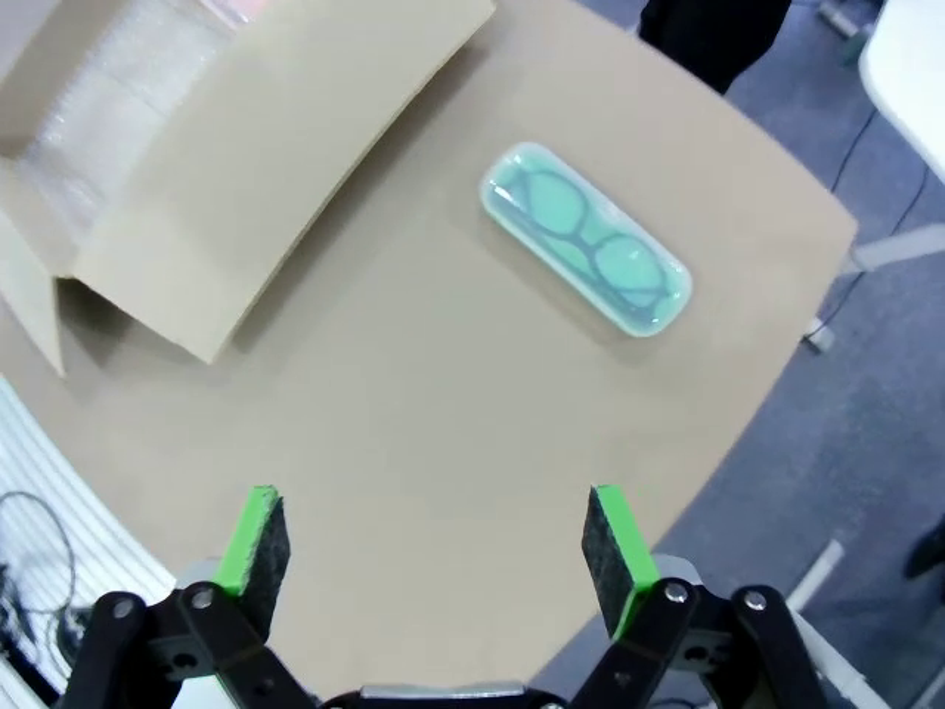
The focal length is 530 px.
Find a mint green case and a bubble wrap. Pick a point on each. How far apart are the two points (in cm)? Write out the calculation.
Mint green case: pixel (547, 206), depth ≈ 35.0 cm
Bubble wrap: pixel (158, 45), depth ≈ 37.5 cm
Gap in the image plane ≈ 39.6 cm
Depth gap = 37.5 - 35.0 = 2.5 cm
Distance = √(gap in the image plane² + depth gap²) = √(39.6² + 2.5²) = 39.7 cm
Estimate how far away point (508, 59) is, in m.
0.371
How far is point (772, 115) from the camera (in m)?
1.196
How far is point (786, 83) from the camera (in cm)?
119.2
